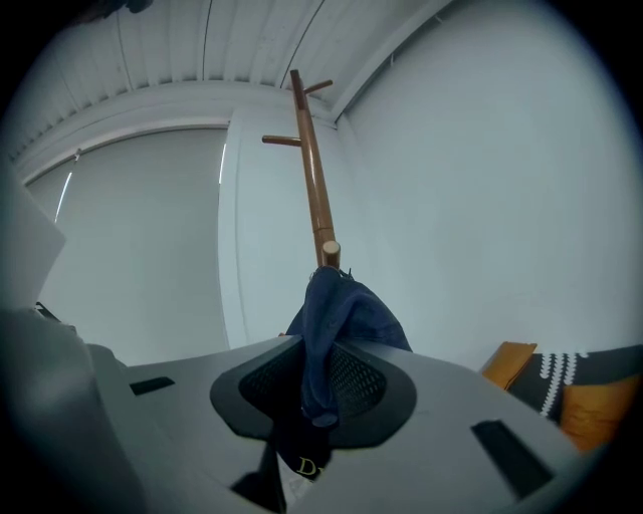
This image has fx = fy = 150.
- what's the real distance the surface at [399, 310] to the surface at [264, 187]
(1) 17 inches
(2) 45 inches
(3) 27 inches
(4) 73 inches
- (2)
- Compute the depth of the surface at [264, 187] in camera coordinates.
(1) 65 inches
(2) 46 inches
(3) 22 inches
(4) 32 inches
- (4)
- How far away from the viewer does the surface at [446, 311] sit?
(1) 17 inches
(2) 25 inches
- (2)
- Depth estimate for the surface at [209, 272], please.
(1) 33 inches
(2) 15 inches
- (1)
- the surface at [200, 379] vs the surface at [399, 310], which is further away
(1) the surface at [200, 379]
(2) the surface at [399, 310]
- (2)
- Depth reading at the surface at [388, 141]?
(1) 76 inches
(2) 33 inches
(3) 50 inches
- (2)
